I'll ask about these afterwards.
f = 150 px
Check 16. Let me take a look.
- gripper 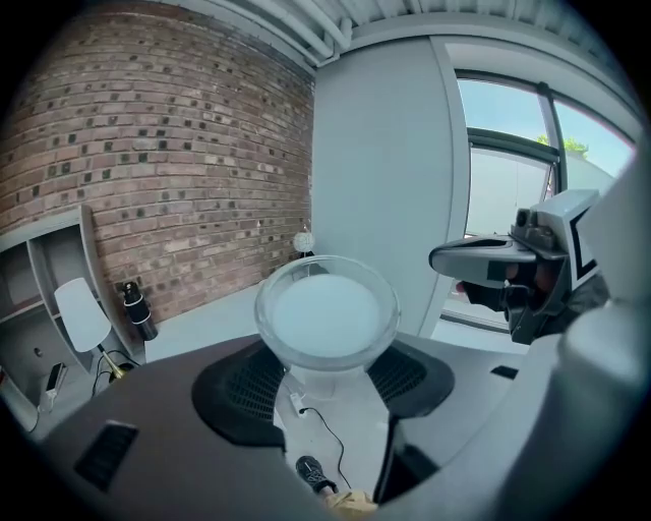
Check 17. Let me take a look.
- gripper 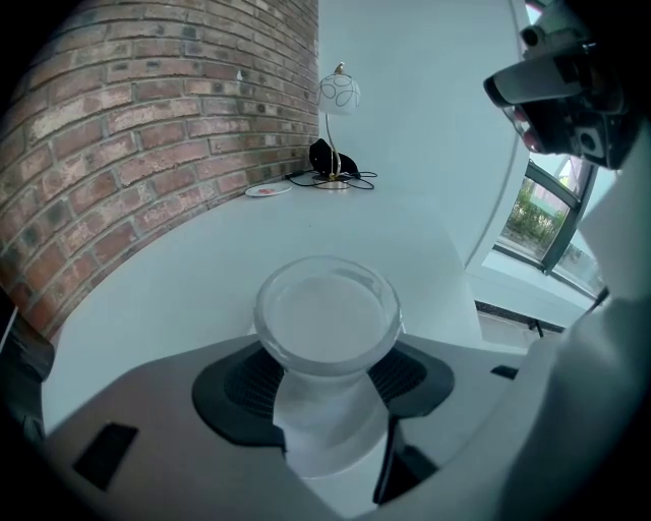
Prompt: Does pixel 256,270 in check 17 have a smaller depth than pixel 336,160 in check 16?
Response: Yes

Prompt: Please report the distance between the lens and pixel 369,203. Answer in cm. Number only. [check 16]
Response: 99.8

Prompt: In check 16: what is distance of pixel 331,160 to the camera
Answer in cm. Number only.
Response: 106.6

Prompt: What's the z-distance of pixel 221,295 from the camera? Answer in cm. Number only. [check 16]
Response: 76.9

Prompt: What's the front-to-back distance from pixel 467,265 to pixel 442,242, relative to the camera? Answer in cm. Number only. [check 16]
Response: 68.7

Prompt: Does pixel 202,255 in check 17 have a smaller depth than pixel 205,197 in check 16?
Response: Yes

